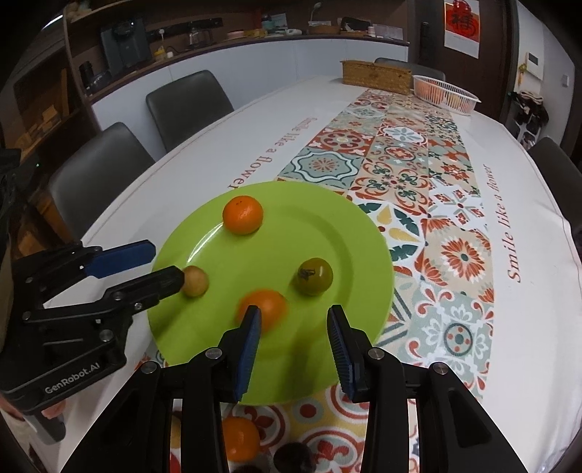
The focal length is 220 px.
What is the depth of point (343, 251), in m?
0.197
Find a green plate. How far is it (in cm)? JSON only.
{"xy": [308, 221], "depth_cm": 22.6}
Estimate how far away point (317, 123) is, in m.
0.404
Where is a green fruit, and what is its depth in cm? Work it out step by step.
Location: (314, 278)
Edges: (295, 285), (331, 269)
Apparent size = sqrt((331 - 295)^2 + (285 - 269)^2) = 39 px
Physical size: about 3.0 cm
Distance from the camera = focal length * physical size / apparent size = 220 * 3.0 / 39 = 16.9 cm
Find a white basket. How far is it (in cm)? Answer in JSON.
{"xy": [437, 92], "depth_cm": 48.0}
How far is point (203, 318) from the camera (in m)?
0.174
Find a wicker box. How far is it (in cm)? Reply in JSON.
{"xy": [358, 72], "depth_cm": 60.2}
